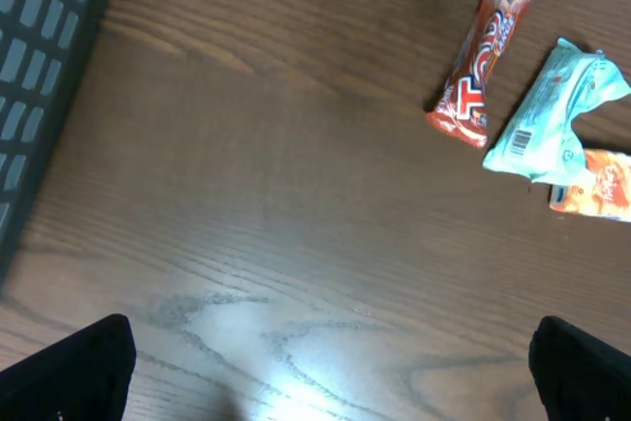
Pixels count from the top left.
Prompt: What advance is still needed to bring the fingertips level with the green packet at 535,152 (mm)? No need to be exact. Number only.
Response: 243

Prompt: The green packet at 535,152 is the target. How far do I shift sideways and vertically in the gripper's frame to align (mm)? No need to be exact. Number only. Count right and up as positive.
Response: +164, -45

